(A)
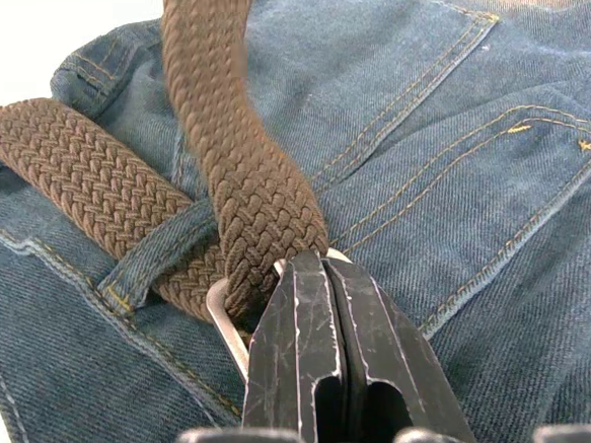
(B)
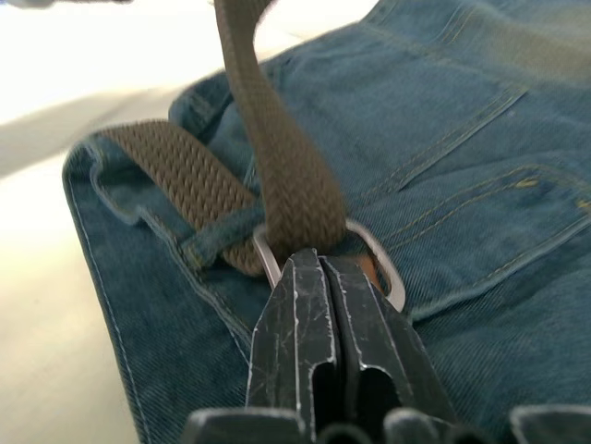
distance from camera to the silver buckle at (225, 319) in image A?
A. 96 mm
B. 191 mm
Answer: A
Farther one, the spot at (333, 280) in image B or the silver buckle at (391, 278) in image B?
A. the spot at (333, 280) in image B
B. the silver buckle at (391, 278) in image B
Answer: B
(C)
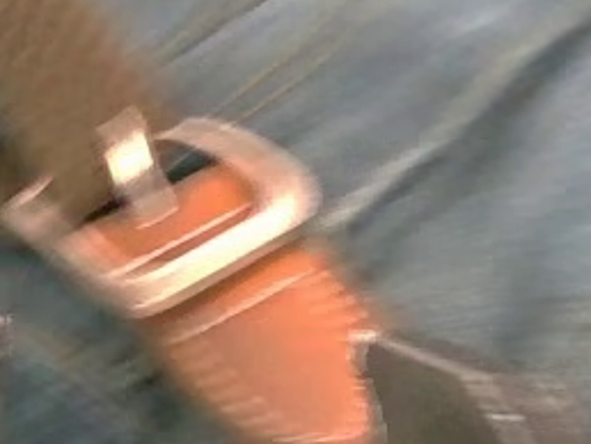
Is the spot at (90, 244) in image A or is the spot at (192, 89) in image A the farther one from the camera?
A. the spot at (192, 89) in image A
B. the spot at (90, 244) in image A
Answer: B
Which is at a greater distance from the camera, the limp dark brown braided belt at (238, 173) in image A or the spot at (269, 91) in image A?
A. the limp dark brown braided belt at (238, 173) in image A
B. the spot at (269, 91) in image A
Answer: B
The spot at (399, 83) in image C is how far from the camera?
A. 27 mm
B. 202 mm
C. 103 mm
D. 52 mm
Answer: B
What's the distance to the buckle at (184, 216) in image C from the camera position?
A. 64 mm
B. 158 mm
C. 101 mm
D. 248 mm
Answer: B
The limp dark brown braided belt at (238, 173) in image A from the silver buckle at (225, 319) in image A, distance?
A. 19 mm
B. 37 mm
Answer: B
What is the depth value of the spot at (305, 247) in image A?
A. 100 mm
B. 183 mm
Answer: A
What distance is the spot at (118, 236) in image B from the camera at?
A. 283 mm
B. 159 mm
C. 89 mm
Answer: B
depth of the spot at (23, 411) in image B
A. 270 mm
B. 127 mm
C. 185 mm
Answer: B
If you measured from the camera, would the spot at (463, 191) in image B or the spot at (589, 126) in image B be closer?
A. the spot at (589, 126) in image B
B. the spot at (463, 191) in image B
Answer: B
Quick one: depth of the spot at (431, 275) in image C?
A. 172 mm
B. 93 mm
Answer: A
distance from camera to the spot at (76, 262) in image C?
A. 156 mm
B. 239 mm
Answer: A
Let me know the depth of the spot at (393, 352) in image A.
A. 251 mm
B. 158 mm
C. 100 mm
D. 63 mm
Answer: D
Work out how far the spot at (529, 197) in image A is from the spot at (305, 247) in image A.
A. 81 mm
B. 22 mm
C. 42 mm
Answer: A
